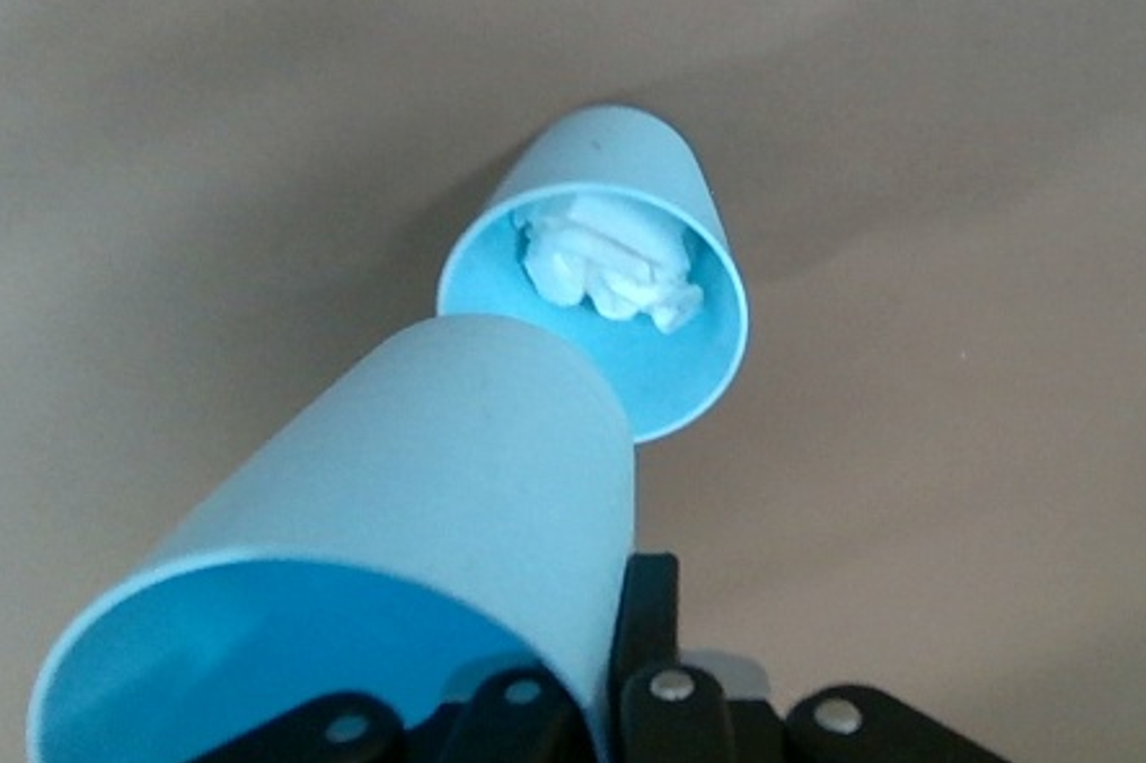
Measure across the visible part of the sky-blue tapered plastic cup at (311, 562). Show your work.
True span ≈ 7.6 cm
Opposite edges: (114, 587), (633, 522)
Span in pixels = √((633 - 114)² + (587 - 522)²) = 523 px
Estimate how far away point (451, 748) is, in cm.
10.6
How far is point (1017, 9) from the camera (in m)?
0.292
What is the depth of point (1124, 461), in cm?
37.2
